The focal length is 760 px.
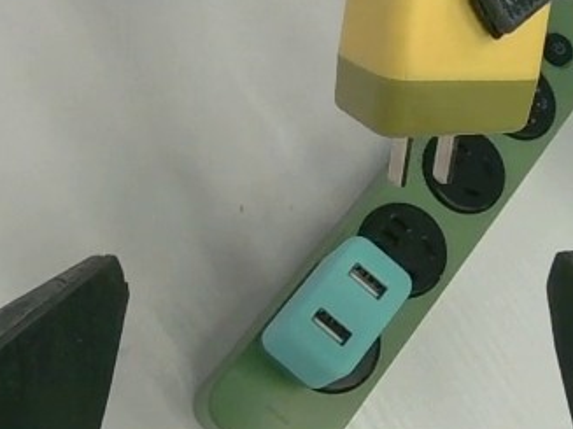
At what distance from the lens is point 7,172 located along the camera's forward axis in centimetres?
28.7

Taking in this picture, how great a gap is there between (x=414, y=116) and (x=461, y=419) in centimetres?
19.2

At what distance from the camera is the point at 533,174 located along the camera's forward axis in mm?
346

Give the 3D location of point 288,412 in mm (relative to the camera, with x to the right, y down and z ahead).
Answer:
(1, 67, 262)

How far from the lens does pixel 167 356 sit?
0.286m

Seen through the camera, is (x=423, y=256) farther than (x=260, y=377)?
Yes

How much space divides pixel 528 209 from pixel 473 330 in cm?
6.4

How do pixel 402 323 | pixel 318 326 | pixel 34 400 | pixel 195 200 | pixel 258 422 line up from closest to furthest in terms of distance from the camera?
pixel 34 400, pixel 318 326, pixel 258 422, pixel 402 323, pixel 195 200

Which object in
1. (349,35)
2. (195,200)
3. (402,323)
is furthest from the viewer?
(195,200)

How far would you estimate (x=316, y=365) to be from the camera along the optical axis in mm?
221

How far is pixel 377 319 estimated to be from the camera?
0.227m

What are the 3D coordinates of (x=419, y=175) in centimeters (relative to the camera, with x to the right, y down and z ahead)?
(5.3, -1.5, 29.8)

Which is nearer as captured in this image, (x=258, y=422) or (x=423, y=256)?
(x=258, y=422)

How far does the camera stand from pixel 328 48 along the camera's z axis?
0.335 metres

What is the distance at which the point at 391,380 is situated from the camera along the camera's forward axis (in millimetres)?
305

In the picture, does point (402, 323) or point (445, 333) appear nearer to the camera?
point (402, 323)

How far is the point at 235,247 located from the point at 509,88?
0.538ft

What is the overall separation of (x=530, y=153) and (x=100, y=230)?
0.177m

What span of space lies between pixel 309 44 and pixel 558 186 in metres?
0.134

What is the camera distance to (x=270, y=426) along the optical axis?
0.850 ft

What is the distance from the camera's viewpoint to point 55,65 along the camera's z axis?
0.302m

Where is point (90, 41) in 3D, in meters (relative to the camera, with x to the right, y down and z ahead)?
(-0.078, -0.070, 0.308)

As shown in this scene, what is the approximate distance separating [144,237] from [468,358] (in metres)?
0.141
